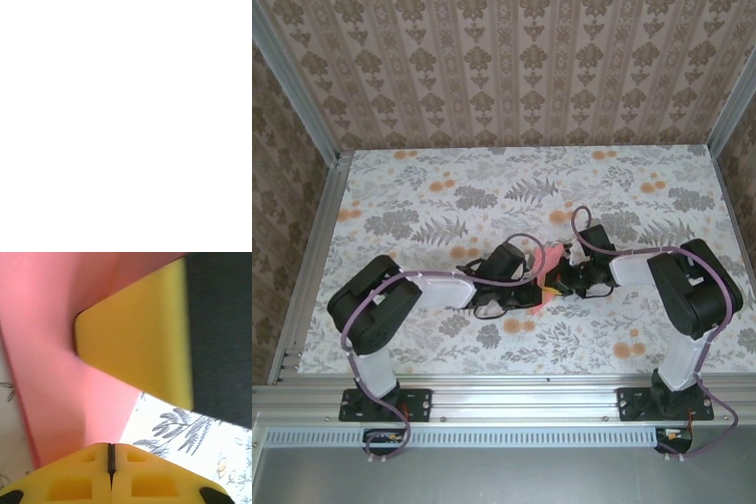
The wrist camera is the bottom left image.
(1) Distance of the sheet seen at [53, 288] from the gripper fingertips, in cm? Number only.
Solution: 5.8
